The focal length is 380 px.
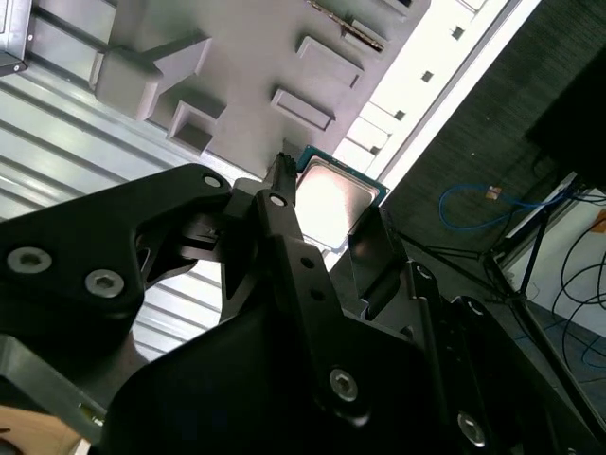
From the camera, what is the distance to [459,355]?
8.6 cm

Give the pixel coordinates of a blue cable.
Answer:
(473, 199)

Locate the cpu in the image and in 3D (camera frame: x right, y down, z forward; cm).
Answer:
(333, 194), at (1.3, -1.2, 14.8)

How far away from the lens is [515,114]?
117.7cm

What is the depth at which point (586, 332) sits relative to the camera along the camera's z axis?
160.8cm

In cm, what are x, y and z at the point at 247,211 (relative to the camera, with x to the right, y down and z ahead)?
(-1.6, -0.4, 11.2)

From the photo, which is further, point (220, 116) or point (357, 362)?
point (220, 116)

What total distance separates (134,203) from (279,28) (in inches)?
10.58

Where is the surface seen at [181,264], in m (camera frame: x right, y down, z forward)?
(-0.035, 0.012, 0.108)

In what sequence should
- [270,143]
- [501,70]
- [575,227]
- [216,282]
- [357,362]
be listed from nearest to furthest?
[357,362] → [270,143] → [216,282] → [501,70] → [575,227]

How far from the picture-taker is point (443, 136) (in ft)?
4.02

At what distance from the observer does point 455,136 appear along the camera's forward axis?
1227 millimetres

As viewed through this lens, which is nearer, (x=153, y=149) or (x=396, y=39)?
(x=396, y=39)

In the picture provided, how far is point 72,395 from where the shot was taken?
6.0 centimetres

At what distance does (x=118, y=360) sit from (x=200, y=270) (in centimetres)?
40.1

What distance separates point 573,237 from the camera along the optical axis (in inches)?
48.92

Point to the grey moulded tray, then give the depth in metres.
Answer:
(238, 57), 0.318 metres

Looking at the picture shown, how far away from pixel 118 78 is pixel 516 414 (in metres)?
0.22

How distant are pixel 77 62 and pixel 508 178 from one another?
133.7 cm

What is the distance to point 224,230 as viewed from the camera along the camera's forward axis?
0.356ft
